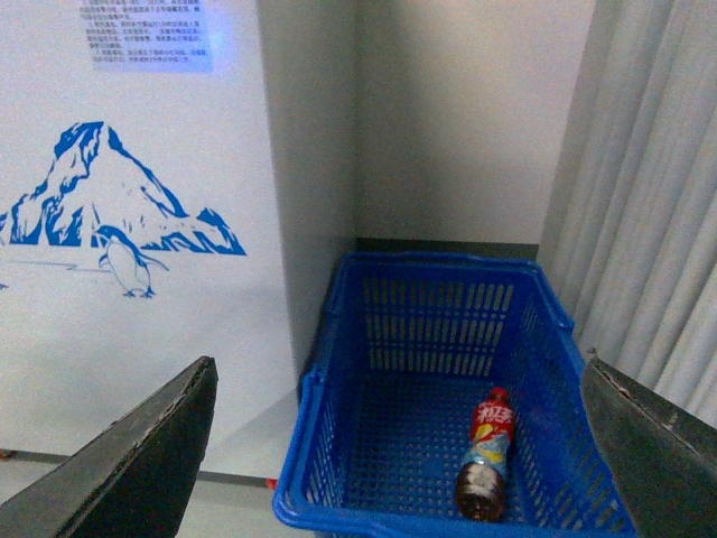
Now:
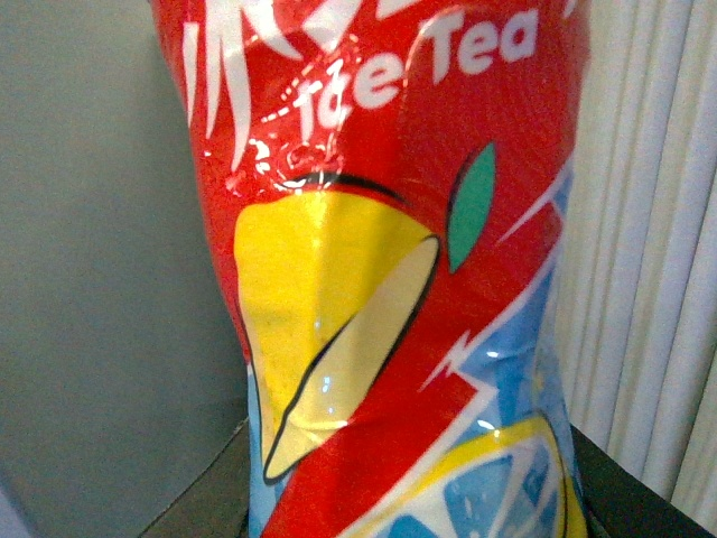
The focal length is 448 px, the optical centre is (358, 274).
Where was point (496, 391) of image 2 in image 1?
moved
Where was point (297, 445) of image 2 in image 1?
moved
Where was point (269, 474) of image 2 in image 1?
moved
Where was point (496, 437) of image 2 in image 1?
moved
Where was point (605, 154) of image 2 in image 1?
out of view
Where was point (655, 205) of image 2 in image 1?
out of view
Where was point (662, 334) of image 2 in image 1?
out of view
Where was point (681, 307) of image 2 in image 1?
out of view
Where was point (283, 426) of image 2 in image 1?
moved
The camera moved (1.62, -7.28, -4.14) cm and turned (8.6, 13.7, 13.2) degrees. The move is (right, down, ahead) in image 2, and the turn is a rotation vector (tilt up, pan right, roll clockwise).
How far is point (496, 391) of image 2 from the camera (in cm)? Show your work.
Same point in image 1: it moved, so can't triangulate
Depth by eye ≈ 6.5 cm
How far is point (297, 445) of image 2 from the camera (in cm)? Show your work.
Same point in image 1: it moved, so can't triangulate
Depth by eye ≈ 6.3 cm
